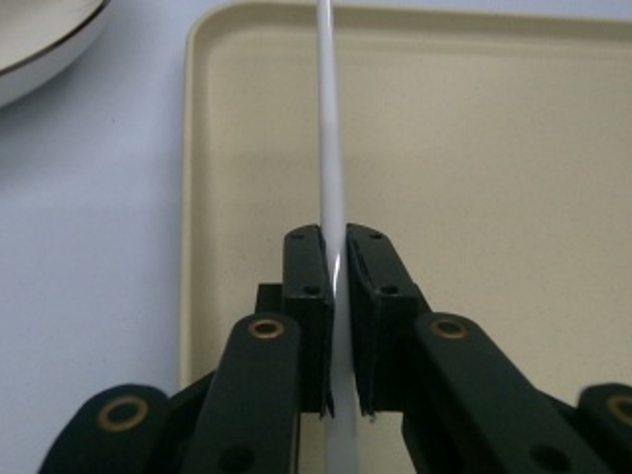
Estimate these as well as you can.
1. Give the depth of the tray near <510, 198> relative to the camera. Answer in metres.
0.163 metres
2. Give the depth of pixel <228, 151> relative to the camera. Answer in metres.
0.151 metres
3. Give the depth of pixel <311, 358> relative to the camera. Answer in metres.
0.078 metres
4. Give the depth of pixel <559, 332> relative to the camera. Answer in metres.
0.135 metres
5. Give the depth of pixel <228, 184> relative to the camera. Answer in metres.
0.143 metres
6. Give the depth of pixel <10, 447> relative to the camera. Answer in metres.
0.094 metres
